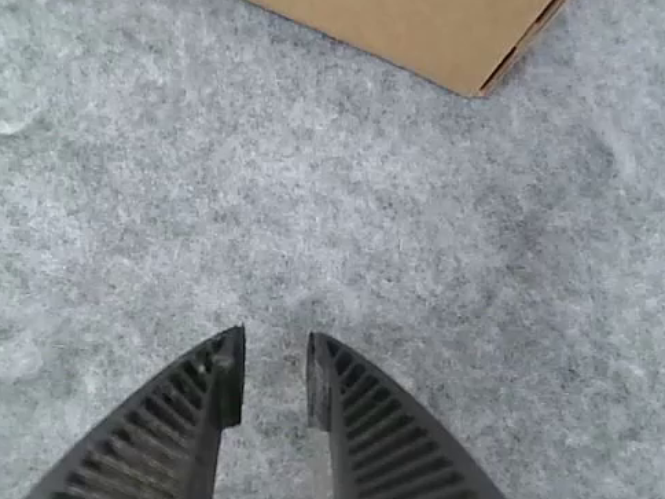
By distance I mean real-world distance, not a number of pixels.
**What distance is there between pixel column 592, row 94 and pixel column 473, row 433?**
Looks like 10.7 centimeters.

**Please tell me the depth of pixel column 315, row 146 as seen from the camera.**
Roughly 17.0 centimeters from the viewpoint.

**Which is more close to camera, pixel column 83, row 153 or pixel column 592, row 94?**
I'd say pixel column 83, row 153.

**From where this photo was taken, how far away is pixel column 121, row 96?**
Its depth is about 16.6 centimeters.

**Estimate the distance that separates pixel column 499, row 135 and pixel column 121, row 96.**
About 10.6 centimeters, straight-line.

**How far does the camera sit from pixel column 263, row 98?**
Its depth is about 17.2 centimeters.

**Can you tell how far pixel column 473, row 433 is from the camera?**
Around 15.6 centimeters.

**Checking: how far is pixel column 315, row 146 from pixel column 263, row 98?**
2.0 centimeters

